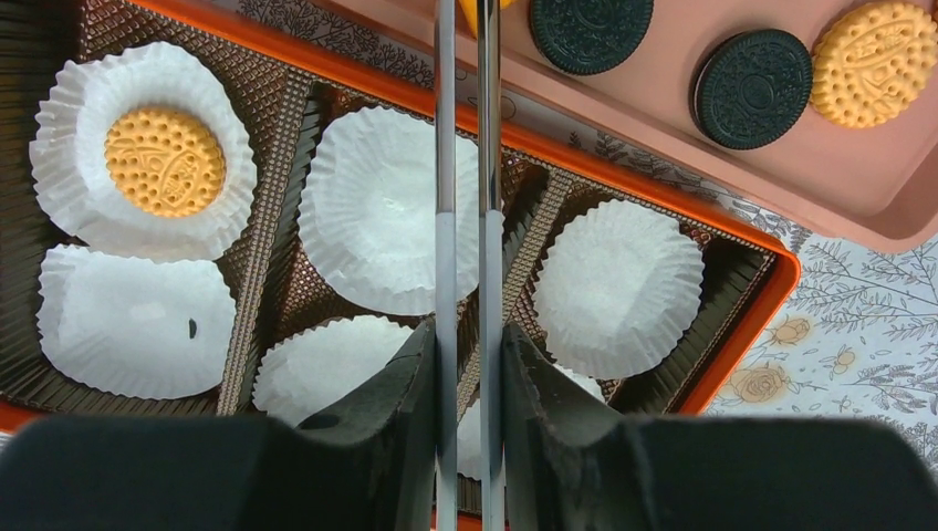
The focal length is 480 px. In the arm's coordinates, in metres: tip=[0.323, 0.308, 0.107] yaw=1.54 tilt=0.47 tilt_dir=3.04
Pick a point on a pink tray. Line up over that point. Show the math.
Pink tray: at (842, 177)
Going straight down, the gripper lands at: (466, 238)
Error right in the image ≈ 0.175 m
Error up in the image ≈ 0.027 m
Image right, in the arm's axes = (cos(yaw), sin(yaw)) = (cos(1.54), sin(1.54)) = (0.031, 1.000)
Image up, in the arm's axes = (-sin(yaw), cos(yaw)) = (-1.000, 0.031)
Move = error right × image right + error up × image up = 0.175 × (0.031, 1.000) + 0.027 × (-1.000, 0.031) = (-0.022, 0.176) m
Goal = tip + move = (0.323, 0.308) + (-0.022, 0.176) = (0.301, 0.484) m
Length of the move = √((-0.022)² + 0.176²) = 0.177 m
Already lined up (within 0.02 m)? 0.177 ≥ 0.02, so no
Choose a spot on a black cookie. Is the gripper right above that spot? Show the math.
Black cookie: at (587, 32)
Going straight down, the gripper lands at: (466, 238)
Error right in the image ≈ 0.046 m
Error up in the image ≈ 0.087 m
Image right, in the arm's axes = (cos(yaw), sin(yaw)) = (cos(1.54), sin(1.54)) = (0.031, 1.000)
Image up, in the arm's axes = (-sin(yaw), cos(yaw)) = (-1.000, 0.031)
Move = error right × image right + error up × image up = 0.046 × (0.031, 1.000) + 0.087 × (-1.000, 0.031) = (-0.086, 0.049) m
Goal = tip + move = (0.323, 0.308) + (-0.086, 0.049) = (0.237, 0.357) m
Length of the move = √((-0.086)² + 0.049²) = 0.099 m
Lined up (within 0.02 m)? 0.099 ≥ 0.02, so no
